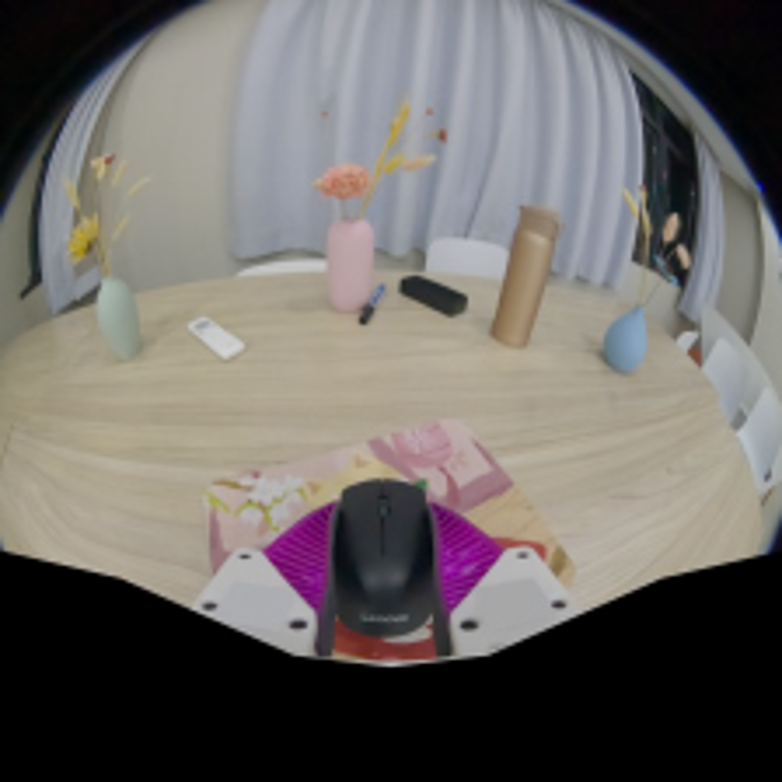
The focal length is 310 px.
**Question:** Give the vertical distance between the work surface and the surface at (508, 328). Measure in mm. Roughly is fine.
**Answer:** 30 millimetres

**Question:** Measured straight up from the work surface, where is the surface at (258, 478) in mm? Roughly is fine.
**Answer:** 0 millimetres

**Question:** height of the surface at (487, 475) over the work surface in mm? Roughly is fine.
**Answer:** 0 millimetres

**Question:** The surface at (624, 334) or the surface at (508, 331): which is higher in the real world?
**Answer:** the surface at (624, 334)

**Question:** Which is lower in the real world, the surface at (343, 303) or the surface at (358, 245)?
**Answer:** the surface at (343, 303)

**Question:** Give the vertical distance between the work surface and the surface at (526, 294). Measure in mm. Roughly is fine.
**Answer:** 89 millimetres

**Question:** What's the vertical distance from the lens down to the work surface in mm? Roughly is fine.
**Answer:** 219 millimetres

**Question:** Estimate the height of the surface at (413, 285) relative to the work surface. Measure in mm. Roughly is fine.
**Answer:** 25 millimetres

